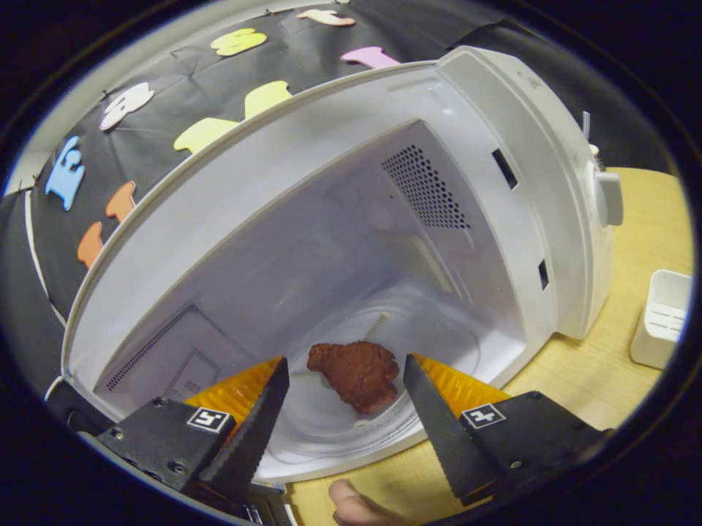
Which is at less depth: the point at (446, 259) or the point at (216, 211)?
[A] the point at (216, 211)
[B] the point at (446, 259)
A

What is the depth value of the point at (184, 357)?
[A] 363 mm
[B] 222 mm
B

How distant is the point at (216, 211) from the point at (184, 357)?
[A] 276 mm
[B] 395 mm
A

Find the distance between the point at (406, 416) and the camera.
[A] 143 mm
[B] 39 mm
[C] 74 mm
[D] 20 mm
A

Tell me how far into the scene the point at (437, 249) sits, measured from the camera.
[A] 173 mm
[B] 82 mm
A

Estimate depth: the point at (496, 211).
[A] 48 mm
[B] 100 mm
B

